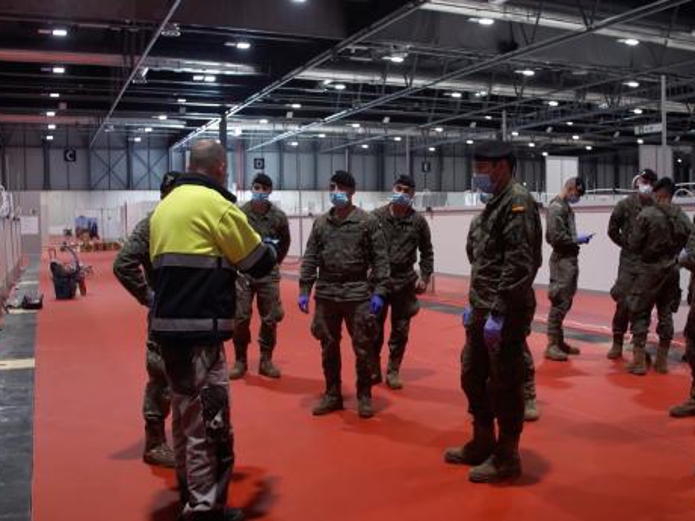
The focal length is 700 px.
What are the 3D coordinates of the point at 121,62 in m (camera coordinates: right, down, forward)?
(-4.67, -4.10, 14.66)

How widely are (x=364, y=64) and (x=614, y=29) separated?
20.7 feet

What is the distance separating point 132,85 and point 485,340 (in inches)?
669

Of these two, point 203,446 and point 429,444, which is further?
point 429,444

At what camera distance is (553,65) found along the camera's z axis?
52.3ft

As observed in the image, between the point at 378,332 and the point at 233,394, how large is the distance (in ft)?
4.31

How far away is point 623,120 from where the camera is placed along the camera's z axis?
25546mm

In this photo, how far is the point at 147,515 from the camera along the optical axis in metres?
3.44

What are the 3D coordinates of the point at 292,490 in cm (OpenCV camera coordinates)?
(-29, 122, 371)

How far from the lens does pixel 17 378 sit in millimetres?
6506

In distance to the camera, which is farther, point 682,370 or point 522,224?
point 682,370

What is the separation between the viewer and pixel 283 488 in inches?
147

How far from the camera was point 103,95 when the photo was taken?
1994 cm

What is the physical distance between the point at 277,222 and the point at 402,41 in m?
8.38

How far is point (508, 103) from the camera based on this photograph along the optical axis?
65.3ft

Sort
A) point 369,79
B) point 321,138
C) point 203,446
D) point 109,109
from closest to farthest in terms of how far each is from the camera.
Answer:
point 203,446, point 369,79, point 109,109, point 321,138

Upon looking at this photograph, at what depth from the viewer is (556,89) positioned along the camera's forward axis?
19.1m

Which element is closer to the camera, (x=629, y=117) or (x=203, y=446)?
(x=203, y=446)

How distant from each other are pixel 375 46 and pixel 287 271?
776 cm

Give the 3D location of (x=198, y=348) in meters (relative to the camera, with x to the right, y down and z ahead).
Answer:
(-0.66, 0.39, 3.15)

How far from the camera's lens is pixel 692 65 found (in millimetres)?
16456

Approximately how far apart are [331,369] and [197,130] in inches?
895

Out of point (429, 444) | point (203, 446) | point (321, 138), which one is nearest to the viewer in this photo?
point (203, 446)
